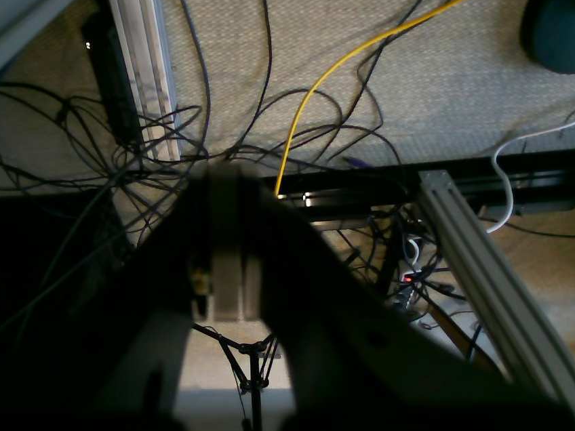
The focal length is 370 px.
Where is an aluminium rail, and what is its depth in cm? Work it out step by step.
Pixel: (485, 289)
Edge pixels: (486, 332), (535, 301)
Size in the image = √((535 − 486)² + (332 − 301)²) = 58 px
Real size ≈ 8.7 cm
Depth = focal length × real size ÷ size in the image = 370 × 8.7 ÷ 58 = 55.5 cm
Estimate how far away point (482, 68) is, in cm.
63.6
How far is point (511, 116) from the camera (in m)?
0.702
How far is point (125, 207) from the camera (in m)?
0.876
